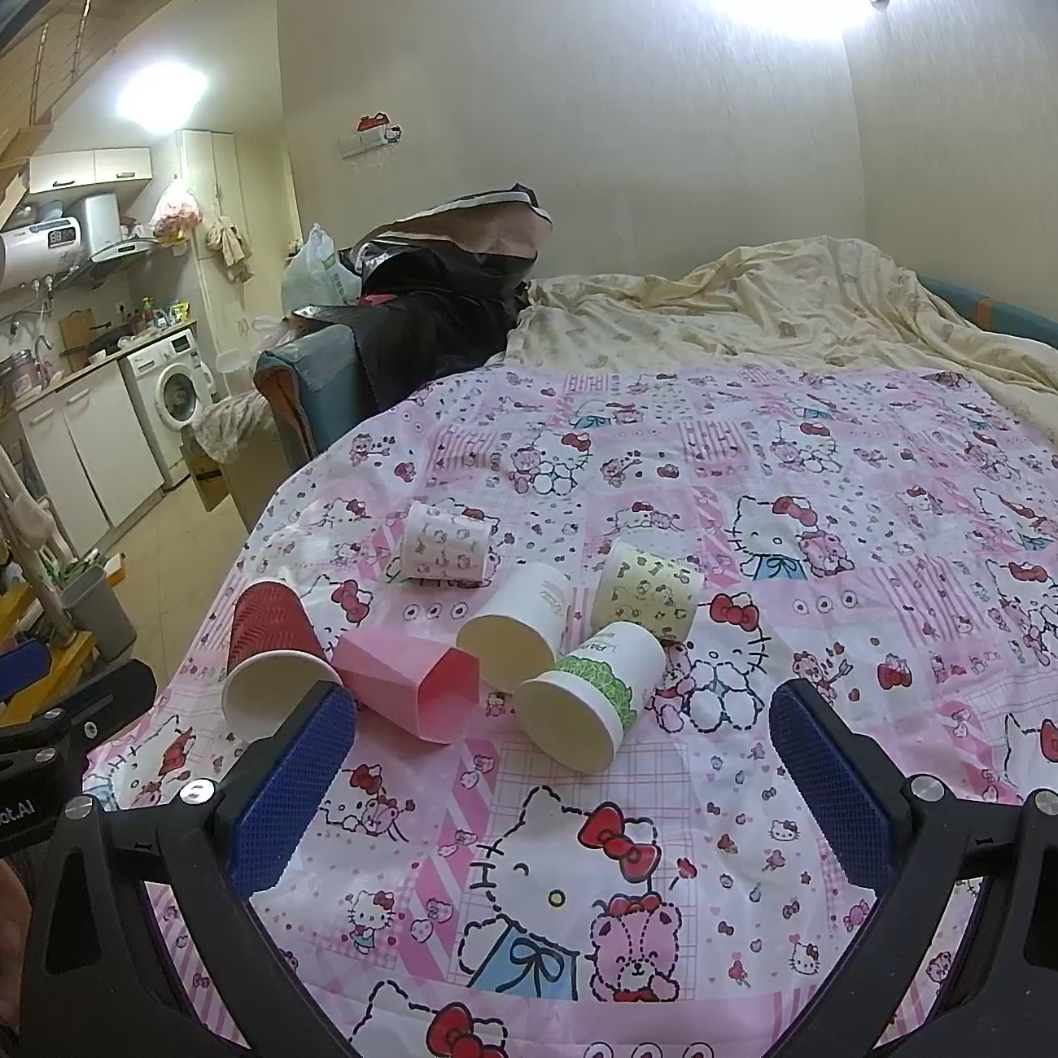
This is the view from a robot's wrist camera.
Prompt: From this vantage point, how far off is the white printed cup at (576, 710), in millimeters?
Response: About 257mm.

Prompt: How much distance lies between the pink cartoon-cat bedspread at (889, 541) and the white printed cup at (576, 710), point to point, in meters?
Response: About 0.35m.

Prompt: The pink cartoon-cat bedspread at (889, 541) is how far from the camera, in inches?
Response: About 16in.

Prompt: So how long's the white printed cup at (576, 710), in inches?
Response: About 4in.

